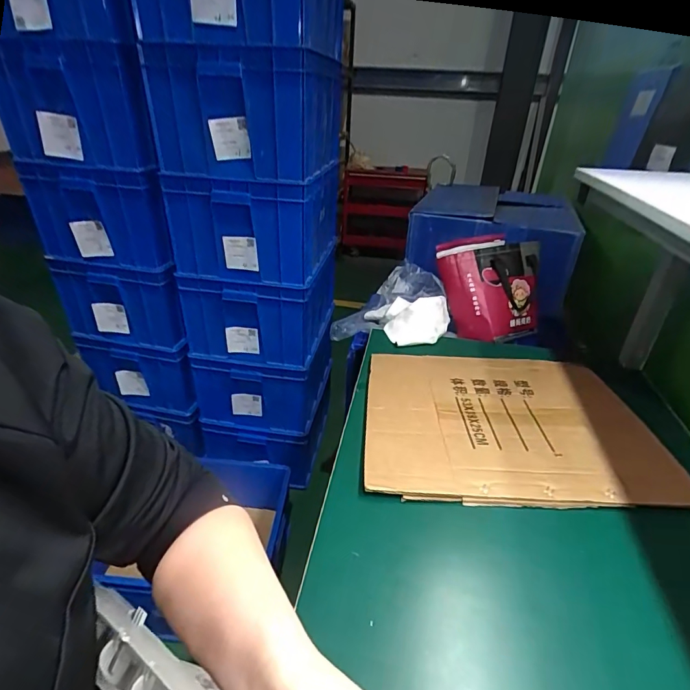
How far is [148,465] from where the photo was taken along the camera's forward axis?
12.24 inches

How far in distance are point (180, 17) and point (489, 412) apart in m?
1.054

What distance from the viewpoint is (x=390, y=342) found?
0.981 metres

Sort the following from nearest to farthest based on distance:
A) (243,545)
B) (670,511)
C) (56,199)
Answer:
(243,545)
(670,511)
(56,199)

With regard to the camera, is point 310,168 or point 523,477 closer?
point 523,477

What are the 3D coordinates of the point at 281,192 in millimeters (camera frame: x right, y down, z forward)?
(-166, -397, 1085)

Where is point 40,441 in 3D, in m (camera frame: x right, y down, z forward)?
(-0.144, 0.046, 0.198)

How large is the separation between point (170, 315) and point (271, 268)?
15.79 inches

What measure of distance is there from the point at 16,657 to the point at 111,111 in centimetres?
123.6

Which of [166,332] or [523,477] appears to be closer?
[523,477]

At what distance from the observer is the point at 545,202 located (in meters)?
1.460

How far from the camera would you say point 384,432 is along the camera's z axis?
2.301 feet

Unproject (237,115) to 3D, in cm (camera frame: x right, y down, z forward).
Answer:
(-26.3, -56.0, 101.7)

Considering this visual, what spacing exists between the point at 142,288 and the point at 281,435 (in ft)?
2.223

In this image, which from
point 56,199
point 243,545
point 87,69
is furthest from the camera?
point 56,199

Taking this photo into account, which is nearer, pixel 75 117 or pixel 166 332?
pixel 75 117

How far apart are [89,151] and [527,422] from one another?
1272 mm

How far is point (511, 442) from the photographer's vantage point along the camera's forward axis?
0.682 m

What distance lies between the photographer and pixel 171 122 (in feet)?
3.454

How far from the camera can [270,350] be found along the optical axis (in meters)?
1.334

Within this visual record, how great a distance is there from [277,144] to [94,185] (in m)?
0.556

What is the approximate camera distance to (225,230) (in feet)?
3.814

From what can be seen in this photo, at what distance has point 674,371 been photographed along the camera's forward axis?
1.061m
